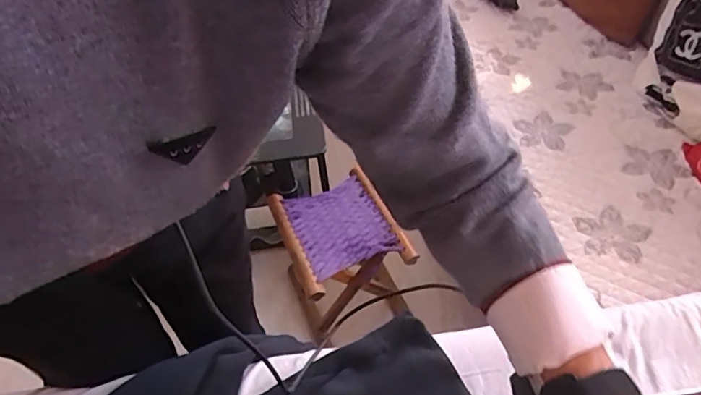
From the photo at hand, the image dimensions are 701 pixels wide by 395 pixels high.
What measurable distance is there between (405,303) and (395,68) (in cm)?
112.0

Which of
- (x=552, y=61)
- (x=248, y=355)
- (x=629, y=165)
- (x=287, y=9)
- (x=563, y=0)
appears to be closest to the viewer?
(x=287, y=9)

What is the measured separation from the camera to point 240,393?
0.641 metres

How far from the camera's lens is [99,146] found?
0.257 meters

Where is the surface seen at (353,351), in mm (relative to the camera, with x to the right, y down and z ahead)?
(4, 201, 669)

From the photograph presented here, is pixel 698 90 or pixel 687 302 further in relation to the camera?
pixel 698 90

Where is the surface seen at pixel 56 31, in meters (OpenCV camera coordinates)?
(-0.116, -0.065, 0.202)

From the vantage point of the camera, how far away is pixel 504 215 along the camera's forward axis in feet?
1.155

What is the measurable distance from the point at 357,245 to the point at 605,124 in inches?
27.63

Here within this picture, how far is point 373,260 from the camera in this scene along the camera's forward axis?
1.190m

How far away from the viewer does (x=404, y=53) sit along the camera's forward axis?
0.281 meters

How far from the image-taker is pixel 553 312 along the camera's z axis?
33.0 centimetres

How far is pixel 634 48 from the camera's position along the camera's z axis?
1.478 m

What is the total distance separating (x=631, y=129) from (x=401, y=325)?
929 mm

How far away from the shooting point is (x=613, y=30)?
155.2 centimetres

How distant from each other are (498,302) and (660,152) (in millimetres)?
1062

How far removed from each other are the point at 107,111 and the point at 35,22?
60 mm

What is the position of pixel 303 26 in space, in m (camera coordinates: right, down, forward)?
(-0.022, -0.080, 0.238)

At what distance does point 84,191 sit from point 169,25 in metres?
0.106

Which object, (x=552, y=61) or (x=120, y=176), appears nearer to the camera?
(x=120, y=176)

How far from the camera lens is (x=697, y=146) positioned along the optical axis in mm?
1178

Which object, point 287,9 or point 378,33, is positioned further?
point 378,33

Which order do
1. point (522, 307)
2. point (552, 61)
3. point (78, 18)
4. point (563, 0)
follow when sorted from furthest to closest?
point (563, 0), point (552, 61), point (522, 307), point (78, 18)
